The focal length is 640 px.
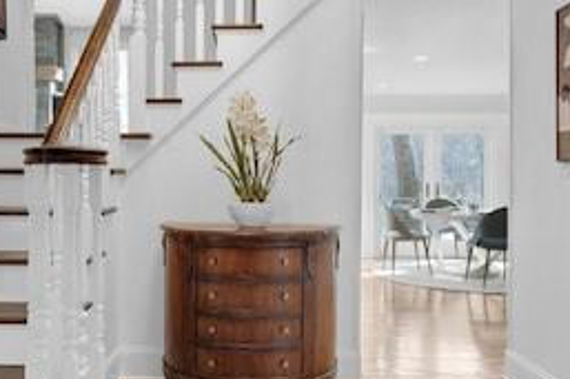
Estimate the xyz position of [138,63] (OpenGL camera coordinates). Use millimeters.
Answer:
(-799, 681, -3412)

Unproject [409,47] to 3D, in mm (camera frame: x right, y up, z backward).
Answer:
(1288, 1502, -6928)

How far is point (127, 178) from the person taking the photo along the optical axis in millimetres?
3432

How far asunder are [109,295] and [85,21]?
557cm

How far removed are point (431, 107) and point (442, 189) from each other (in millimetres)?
1312

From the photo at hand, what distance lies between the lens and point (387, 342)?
14.4ft

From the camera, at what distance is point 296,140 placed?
11.3 feet

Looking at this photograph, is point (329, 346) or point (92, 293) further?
point (329, 346)

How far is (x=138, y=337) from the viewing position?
3.45 meters

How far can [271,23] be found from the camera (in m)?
3.39

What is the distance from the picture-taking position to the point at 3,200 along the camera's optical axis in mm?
3154

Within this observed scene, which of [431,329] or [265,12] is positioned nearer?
[265,12]

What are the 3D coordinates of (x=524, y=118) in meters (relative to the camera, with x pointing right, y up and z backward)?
(1.22, 0.37, -3.42)

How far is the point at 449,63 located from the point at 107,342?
5852 millimetres

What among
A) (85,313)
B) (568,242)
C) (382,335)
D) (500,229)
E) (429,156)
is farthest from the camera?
(429,156)

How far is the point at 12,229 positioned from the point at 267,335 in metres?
1.25

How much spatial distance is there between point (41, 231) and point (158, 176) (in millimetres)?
1584

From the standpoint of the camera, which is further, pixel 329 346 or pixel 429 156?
pixel 429 156

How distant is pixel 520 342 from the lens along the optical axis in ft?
11.3

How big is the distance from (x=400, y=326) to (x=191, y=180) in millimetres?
2247

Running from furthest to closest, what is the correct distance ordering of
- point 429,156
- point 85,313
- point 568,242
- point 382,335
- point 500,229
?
point 429,156, point 500,229, point 382,335, point 568,242, point 85,313

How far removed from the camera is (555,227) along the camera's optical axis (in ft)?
10.1

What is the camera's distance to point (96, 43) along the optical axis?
9.08 feet
